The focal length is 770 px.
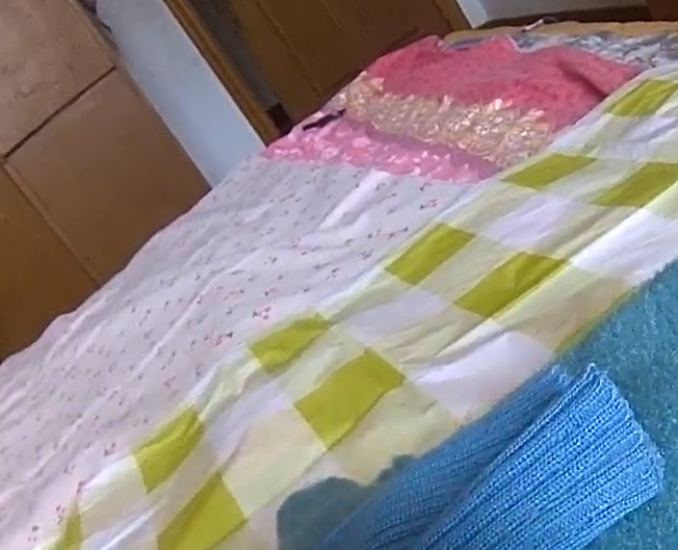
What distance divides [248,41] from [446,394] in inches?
96.43

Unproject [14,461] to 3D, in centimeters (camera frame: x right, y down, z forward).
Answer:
(-34.5, 17.8, 75.0)

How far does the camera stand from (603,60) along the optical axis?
2.360 feet

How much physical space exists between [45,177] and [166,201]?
377mm

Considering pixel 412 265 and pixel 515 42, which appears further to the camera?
pixel 515 42

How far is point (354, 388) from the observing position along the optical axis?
0.431 m

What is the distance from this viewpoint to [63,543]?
1.670 ft

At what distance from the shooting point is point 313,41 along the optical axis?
2712 millimetres

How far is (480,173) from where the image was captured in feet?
2.100

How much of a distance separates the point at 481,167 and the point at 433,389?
1.021ft

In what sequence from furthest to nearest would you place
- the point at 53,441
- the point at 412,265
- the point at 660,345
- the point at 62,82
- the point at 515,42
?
the point at 62,82 → the point at 515,42 → the point at 53,441 → the point at 412,265 → the point at 660,345

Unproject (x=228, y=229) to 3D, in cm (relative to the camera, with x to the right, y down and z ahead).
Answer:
(-13.3, -5.7, 93.1)

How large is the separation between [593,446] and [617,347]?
69 mm

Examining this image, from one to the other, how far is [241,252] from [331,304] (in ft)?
0.749

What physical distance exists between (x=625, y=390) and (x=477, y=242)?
31.1cm

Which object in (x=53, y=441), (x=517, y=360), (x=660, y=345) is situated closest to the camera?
(x=660, y=345)

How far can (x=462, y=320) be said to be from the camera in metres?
0.439

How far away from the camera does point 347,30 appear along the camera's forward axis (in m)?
2.768

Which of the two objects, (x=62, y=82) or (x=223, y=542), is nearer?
(x=223, y=542)

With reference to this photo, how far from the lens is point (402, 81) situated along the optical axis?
1.098 m

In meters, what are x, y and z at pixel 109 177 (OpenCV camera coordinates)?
(-0.674, -0.308, 2.228)

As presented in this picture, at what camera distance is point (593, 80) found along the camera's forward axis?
2.251ft

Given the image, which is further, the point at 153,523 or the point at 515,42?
the point at 515,42
